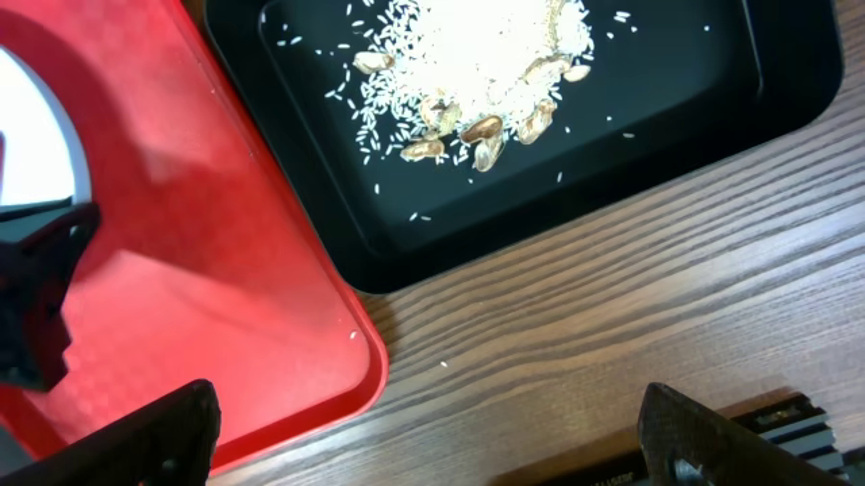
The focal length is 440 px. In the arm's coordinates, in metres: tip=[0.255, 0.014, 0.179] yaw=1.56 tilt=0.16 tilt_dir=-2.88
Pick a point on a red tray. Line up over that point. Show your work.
Red tray: at (211, 299)
Going straight down, the gripper lands at: (442, 216)
Offset right in the image ≈ -0.160 m
Offset up in the image ≈ -0.063 m
Image right, in the arm's axes = (cos(yaw), sin(yaw)) = (cos(1.56), sin(1.56)) = (0.011, 1.000)
Image up, in the arm's axes = (-sin(yaw), cos(yaw)) = (-1.000, 0.011)
Move = offset right × image right + offset up × image up = -0.160 × (0.011, 1.000) + (-0.063) × (-1.000, 0.011) = (0.061, -0.161) m
New position = tip + move = (0.255, 0.014) + (0.061, -0.161) = (0.316, -0.147) m
Distance to move = √(0.061² + (-0.161)²) = 0.172 m
Lined up to begin with (within 0.02 m)? 0.172 ≥ 0.02, so no
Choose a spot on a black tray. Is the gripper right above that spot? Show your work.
Black tray: at (700, 88)
Going straight down, the gripper lands at: (442, 216)
Offset right in the image ≈ 0.145 m
Offset up in the image ≈ 0.078 m
Image right, in the arm's axes = (cos(yaw), sin(yaw)) = (cos(1.56), sin(1.56)) = (0.011, 1.000)
Image up, in the arm's axes = (-sin(yaw), cos(yaw)) = (-1.000, 0.011)
Move = offset right × image right + offset up × image up = 0.145 × (0.011, 1.000) + 0.078 × (-1.000, 0.011) = (-0.076, 0.146) m
New position = tip + move = (0.255, 0.014) + (-0.076, 0.146) = (0.179, 0.160) m
Distance to move = √((-0.076)² + 0.146²) = 0.165 m
Lined up (within 0.02 m)? 0.165 ≥ 0.02, so no
